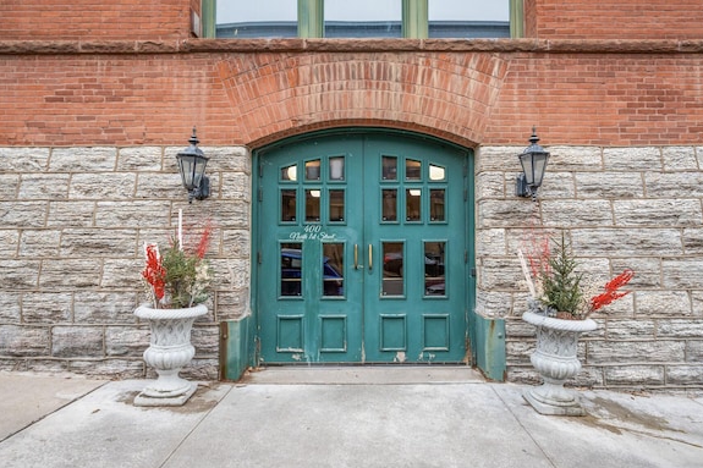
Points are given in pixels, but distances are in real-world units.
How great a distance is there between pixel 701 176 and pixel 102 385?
271 inches

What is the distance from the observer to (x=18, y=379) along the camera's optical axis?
448 cm

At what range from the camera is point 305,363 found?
16.1 feet

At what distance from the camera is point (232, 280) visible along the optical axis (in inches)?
180

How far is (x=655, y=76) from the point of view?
4.47m

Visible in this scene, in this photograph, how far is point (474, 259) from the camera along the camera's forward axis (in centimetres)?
477

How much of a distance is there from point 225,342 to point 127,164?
7.50 feet

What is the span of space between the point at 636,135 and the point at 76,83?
635cm

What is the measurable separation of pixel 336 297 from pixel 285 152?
1852mm

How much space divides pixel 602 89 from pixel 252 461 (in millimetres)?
5037

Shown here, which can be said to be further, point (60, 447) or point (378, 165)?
point (378, 165)

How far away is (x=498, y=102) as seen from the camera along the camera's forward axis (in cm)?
453

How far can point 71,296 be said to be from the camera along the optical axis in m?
4.66

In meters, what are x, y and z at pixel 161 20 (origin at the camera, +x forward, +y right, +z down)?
(4.72, -2.15, -2.44)

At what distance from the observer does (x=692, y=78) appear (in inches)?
175

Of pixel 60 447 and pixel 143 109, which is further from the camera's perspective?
pixel 143 109

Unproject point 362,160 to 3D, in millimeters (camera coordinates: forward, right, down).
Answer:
(4890, 137, -881)

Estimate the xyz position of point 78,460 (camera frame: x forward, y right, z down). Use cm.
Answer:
(300, -194, 161)

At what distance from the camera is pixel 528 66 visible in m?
4.52

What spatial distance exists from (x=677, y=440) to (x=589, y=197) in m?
2.42
